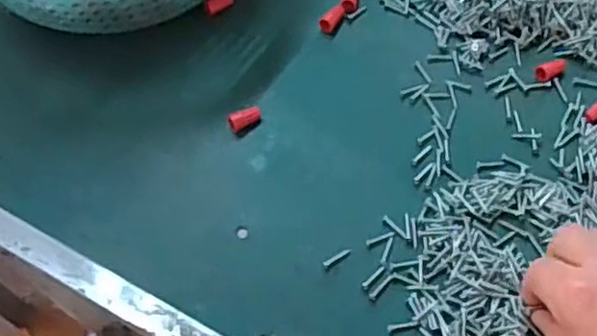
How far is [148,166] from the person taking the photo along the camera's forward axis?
488 mm

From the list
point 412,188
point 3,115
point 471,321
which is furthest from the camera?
point 3,115

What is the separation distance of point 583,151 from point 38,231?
0.37 meters

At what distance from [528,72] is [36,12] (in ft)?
1.16

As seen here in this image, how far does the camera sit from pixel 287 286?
1.432ft

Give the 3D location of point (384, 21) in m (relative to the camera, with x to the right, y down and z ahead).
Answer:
(0.066, -0.113, 0.532)

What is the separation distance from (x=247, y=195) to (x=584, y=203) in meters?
0.23

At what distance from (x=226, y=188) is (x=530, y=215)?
204 millimetres

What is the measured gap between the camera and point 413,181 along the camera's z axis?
1.517 ft

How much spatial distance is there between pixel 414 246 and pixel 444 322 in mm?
53

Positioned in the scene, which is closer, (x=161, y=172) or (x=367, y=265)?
(x=367, y=265)

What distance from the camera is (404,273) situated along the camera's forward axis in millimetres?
432

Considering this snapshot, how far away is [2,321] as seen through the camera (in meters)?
1.17

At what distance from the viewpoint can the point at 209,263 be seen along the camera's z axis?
1.468 ft

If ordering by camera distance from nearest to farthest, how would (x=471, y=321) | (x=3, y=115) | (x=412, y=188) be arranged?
(x=471, y=321), (x=412, y=188), (x=3, y=115)

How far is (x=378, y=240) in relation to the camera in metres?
0.44

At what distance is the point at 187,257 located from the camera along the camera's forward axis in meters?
0.45

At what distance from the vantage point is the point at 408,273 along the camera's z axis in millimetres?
432

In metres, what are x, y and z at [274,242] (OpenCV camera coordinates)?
(-0.015, 0.049, 0.451)

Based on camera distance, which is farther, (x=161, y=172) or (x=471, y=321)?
(x=161, y=172)

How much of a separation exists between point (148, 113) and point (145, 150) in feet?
0.10

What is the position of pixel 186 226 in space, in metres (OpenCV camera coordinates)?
(-0.073, 0.038, 0.462)

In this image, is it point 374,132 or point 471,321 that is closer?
point 471,321
